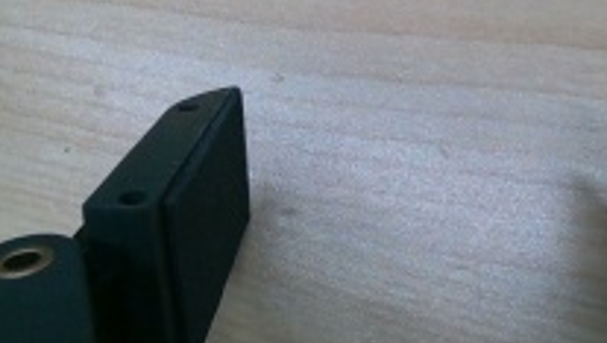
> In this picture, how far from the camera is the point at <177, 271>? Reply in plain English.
In this image, the depth of the point at <177, 271> is roughly 7.1 cm.
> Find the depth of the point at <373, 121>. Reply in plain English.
From the viewpoint of this photo, the point at <373, 121> is 11.6 cm away.
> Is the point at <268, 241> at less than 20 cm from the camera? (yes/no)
Yes.
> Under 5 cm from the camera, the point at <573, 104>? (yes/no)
No.
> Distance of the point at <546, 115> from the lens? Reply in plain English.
From where the picture was taken, the point at <546, 115> is about 11.4 cm away.
